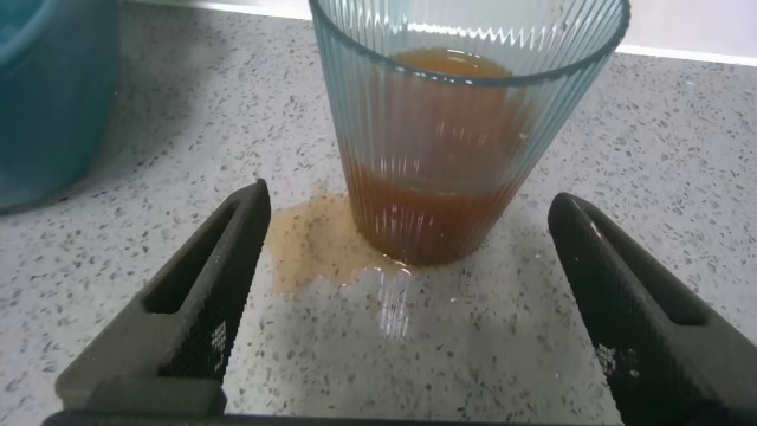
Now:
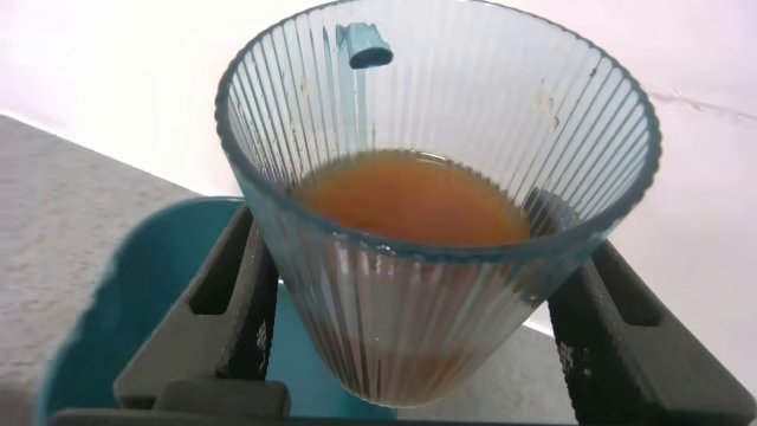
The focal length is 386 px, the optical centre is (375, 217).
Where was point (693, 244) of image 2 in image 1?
out of view
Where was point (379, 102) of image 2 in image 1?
out of view
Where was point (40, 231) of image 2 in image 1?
out of view
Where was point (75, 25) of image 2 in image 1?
out of view
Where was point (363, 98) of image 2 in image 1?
out of view
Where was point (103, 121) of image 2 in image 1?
out of view
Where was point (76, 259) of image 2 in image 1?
out of view
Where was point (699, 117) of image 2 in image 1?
out of view
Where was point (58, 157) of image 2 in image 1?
out of view
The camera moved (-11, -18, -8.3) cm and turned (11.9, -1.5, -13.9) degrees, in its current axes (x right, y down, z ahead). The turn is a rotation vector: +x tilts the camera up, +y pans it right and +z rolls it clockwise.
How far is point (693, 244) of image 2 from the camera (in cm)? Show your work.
Same point in image 1: out of view, so can't triangulate
Depth by eye: about 26.7 cm
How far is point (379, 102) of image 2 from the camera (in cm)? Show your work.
Same point in image 1: out of view, so can't triangulate
Depth by eye: about 12.9 cm
